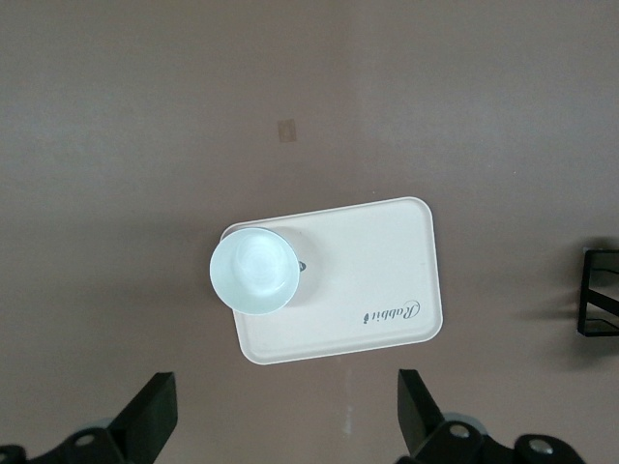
The depth of the spot at [558, 128] is 51.4 centimetres.
Between the spot at [158, 433] and the spot at [331, 433], the one that comes first in depth is the spot at [158, 433].
Judging by eye, the spot at [236, 202] is 53.6 centimetres from the camera.
The distance separating the spot at [331, 433] and the spot at [158, 433] is roughly 53.4 centimetres.
The distance of the spot at [558, 128] from the spot at [236, 202] is about 46.1 centimetres.
